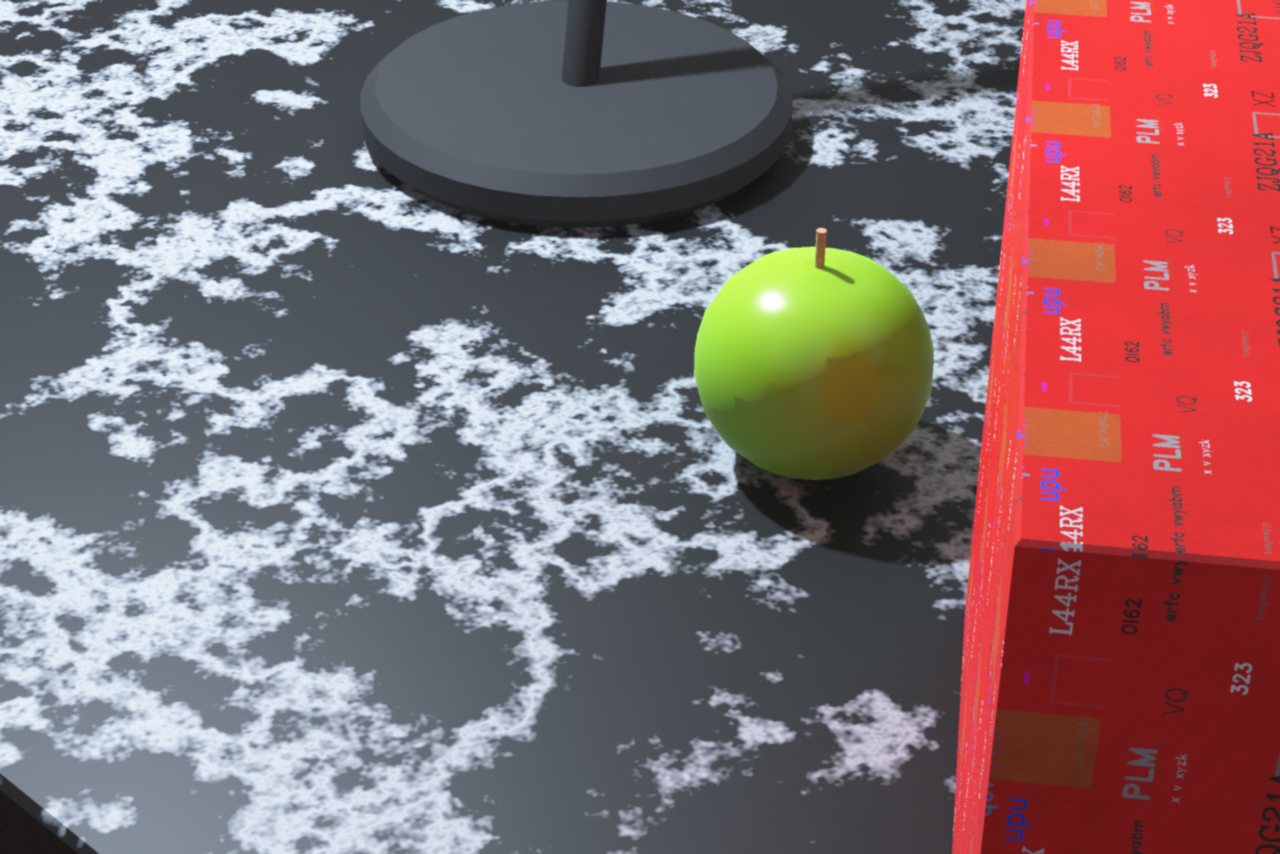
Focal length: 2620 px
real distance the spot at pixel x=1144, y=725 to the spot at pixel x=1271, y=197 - 0.114 m
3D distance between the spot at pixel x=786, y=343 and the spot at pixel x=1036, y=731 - 0.271 m
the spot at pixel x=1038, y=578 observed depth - 0.362 m
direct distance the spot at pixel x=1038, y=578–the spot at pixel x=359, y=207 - 0.462 m
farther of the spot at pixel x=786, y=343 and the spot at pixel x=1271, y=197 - the spot at pixel x=786, y=343
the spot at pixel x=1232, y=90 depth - 0.480 m
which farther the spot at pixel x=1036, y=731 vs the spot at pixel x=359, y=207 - the spot at pixel x=359, y=207
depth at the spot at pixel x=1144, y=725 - 0.373 m
